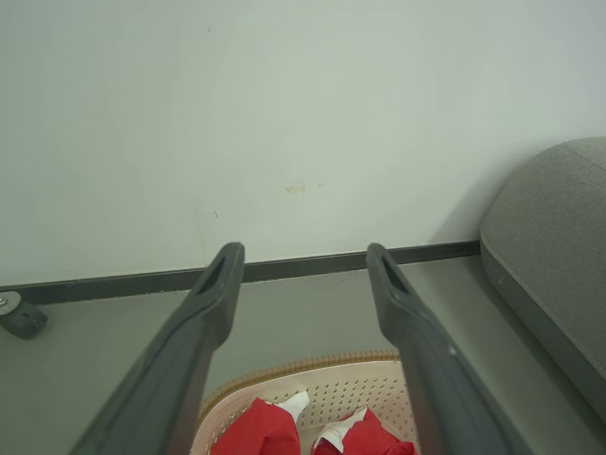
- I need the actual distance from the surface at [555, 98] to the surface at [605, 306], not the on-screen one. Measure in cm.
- 32 cm
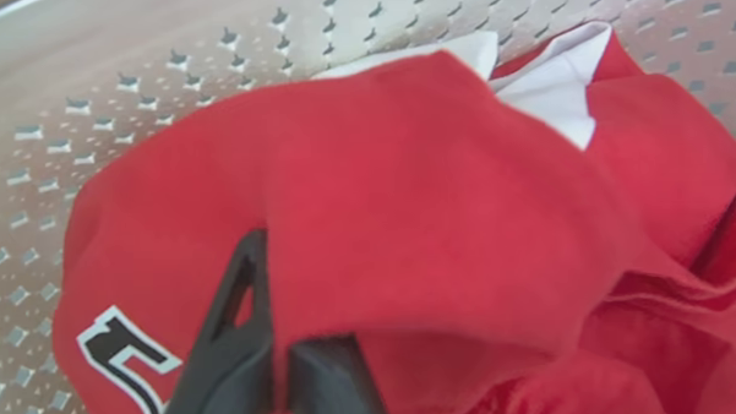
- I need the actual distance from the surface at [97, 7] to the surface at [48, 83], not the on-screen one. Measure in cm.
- 2 cm
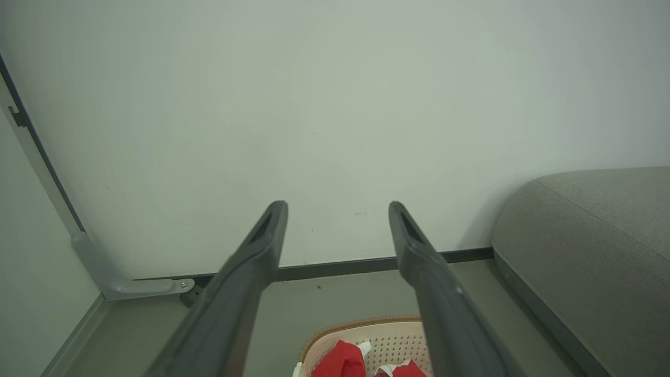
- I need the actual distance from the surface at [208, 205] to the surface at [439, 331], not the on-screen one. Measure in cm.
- 59 cm
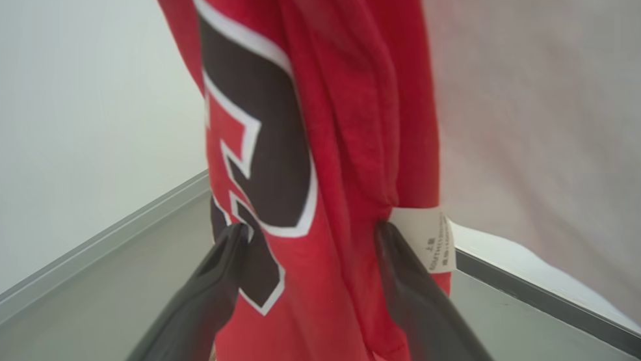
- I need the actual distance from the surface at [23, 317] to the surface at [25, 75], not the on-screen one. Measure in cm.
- 43 cm
